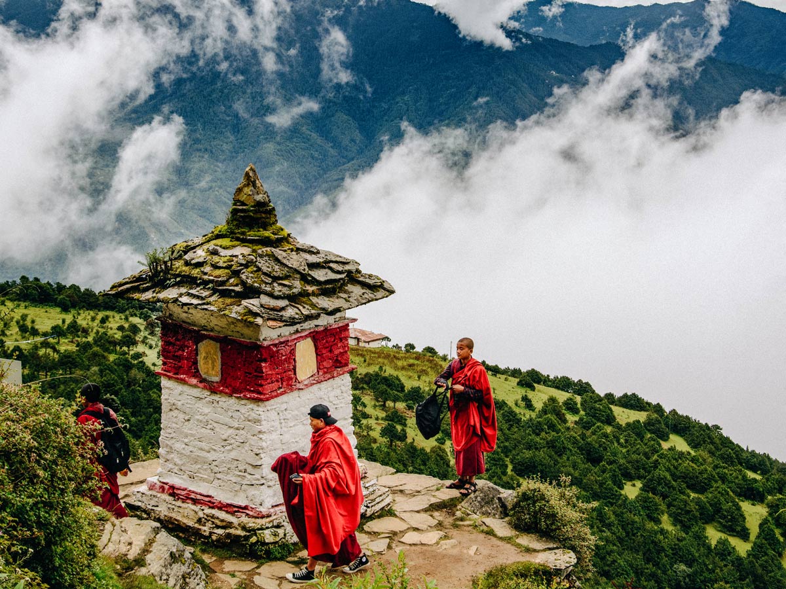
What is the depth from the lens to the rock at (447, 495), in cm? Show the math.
Edges: (433, 496), (458, 491)
Real span parallel to the image plane: about 35.3 cm
Span in pixels = sqrt((458 - 433)^2 + (496 - 491)^2) = 25 px
Focal length: about 680 px
Depth = focal length * real span / span in pixels = 680 * 35.3 / 25 = 960.2 cm
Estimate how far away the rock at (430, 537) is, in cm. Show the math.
Edges: (420, 539), (444, 535)
Real span parallel to the image plane: about 28.9 cm
Span in pixels = sqrt((444 - 420)^2 + (539 - 535)^2) = 24 px
Depth = focal length * real span / span in pixels = 680 * 28.9 / 24 = 818.8 cm
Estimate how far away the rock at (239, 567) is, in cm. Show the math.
Edges: (222, 566), (257, 566)
Real span parallel to the image plane: about 36.9 cm
Span in pixels = 257 - 222 = 35 px
Depth = focal length * real span / span in pixels = 680 * 36.9 / 35 = 716.9 cm
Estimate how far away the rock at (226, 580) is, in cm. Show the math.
Edges: (211, 577), (241, 582)
Real span parallel to the image plane: about 30.3 cm
Span in pixels = sqrt((241 - 211)^2 + (582 - 577)^2) = 30 px
Depth = focal length * real span / span in pixels = 680 * 30.3 / 30 = 686.8 cm
